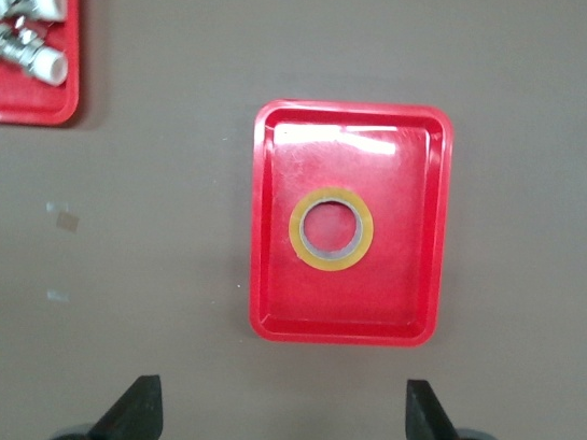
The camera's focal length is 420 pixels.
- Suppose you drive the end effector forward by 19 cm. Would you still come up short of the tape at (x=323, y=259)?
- Yes
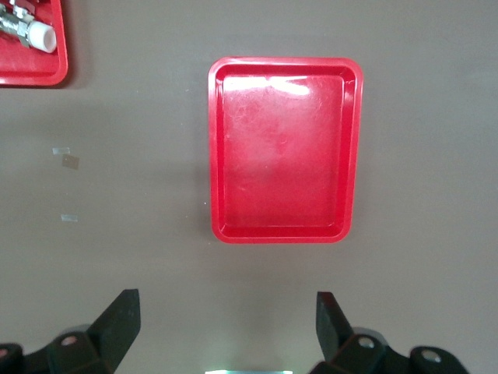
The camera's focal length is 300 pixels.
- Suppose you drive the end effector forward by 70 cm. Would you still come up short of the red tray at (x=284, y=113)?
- No
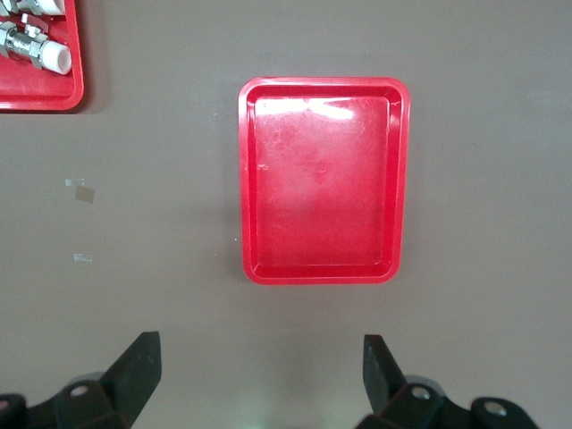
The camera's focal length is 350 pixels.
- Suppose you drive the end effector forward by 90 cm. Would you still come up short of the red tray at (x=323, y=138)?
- No
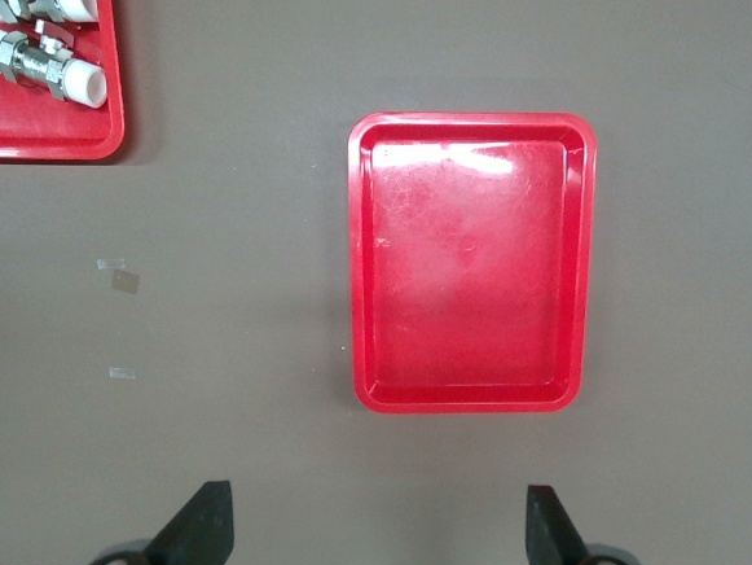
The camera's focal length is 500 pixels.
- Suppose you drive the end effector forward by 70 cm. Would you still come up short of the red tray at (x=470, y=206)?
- No
